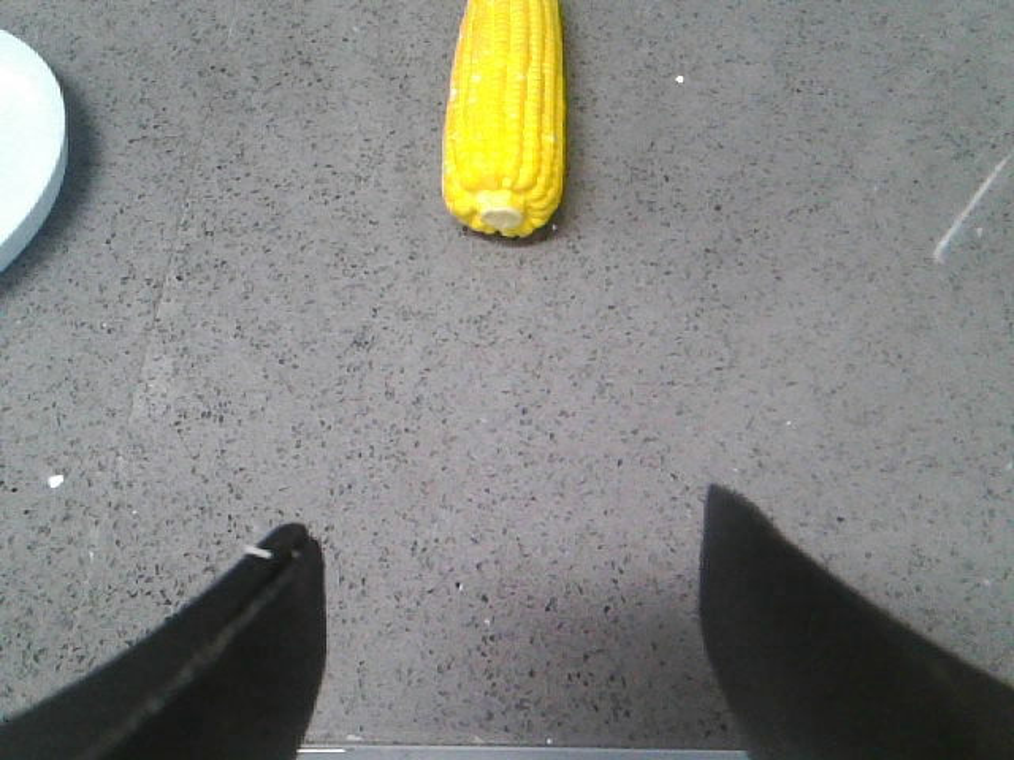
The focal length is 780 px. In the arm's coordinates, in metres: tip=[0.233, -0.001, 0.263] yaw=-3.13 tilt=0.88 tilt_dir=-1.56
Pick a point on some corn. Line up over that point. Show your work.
Corn: pixel (504, 141)
Where the gripper would land: (525, 706)
Error right in the image ≈ -0.002 m
Error up in the image ≈ 0.201 m
Image right, in the arm's axes = (cos(yaw), sin(yaw)) = (cos(-3.13), sin(-3.13)) = (-1.000, -0.012)
Image up, in the arm's axes = (-sin(yaw), cos(yaw)) = (0.012, -1.000)
Move = error right * image right + error up * image up = -0.002 * (-1.000, -0.012) + 0.201 * (0.012, -1.000) = (0.004, -0.201) m
Goal = tip + move = (0.233, -0.001) + (0.004, -0.201) = (0.237, -0.202) m
Length of the move = sqrt(0.004^2 + (-0.201)^2) = 0.201 m
Lined up before moving (within 0.02 m)? 0.201 >= 0.02, so no
